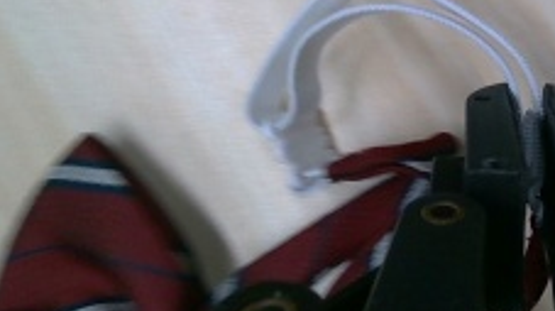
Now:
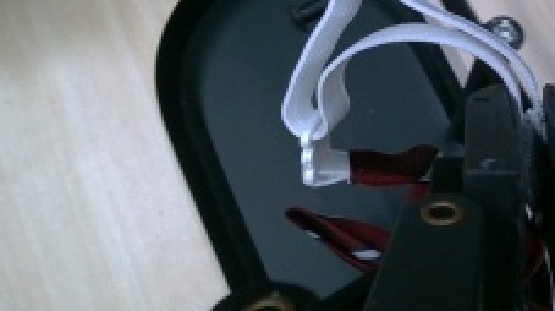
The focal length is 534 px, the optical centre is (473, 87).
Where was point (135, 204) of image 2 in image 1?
out of view
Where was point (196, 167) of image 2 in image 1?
out of view
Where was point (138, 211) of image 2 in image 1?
out of view
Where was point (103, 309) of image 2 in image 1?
out of view
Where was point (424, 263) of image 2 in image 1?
on the gripper
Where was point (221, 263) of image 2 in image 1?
out of view
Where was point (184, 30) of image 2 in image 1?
out of view
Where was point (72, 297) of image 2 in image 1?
out of view
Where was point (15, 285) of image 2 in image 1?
out of view
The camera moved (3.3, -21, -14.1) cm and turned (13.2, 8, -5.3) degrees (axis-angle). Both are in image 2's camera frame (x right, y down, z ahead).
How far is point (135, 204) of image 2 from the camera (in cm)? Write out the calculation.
Match in image 1: out of view, so can't triangulate
Estimated depth ≈ 29.9 cm
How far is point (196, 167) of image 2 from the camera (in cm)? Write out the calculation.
Match in image 1: out of view, so can't triangulate
Estimated depth ≈ 30.4 cm
